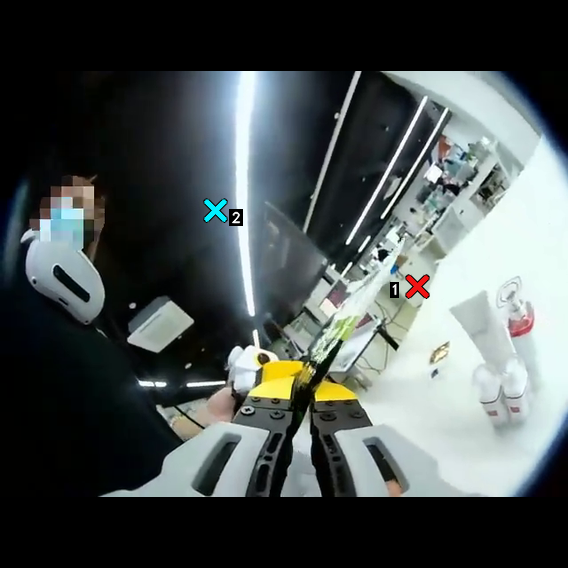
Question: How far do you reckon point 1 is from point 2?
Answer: 3.15 m

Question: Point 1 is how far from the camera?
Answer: 2.52 m

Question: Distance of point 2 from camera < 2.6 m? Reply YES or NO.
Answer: YES

